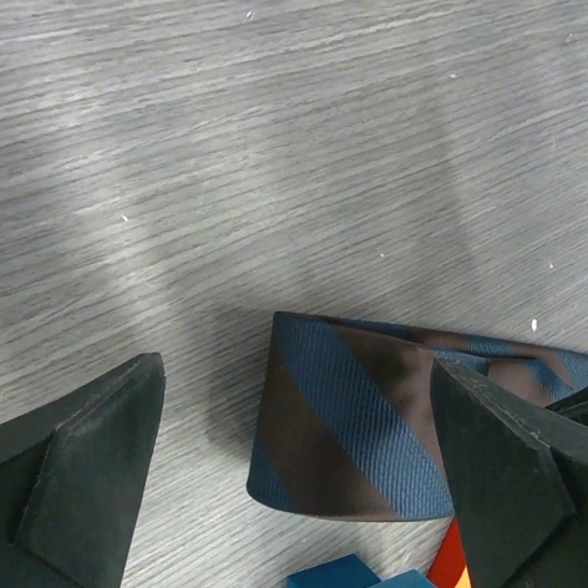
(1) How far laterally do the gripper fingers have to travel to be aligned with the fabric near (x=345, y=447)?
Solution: 0.015 meters right.
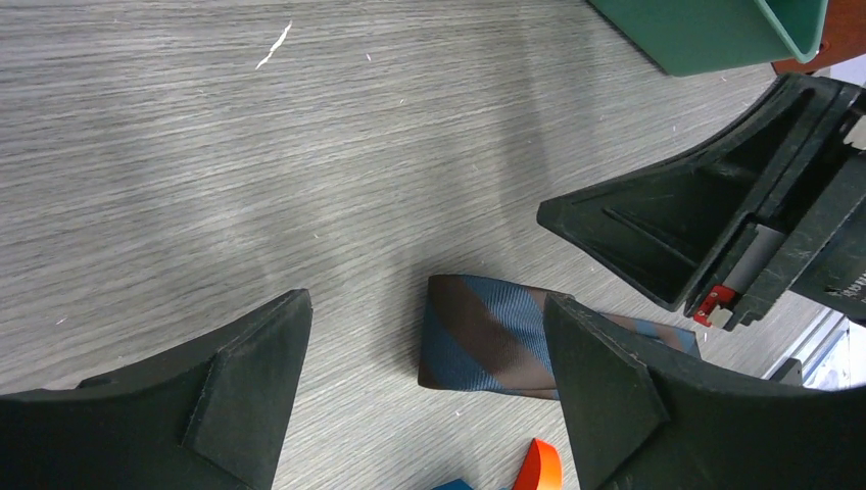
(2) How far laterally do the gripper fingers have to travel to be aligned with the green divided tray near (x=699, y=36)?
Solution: 0.173 meters right.
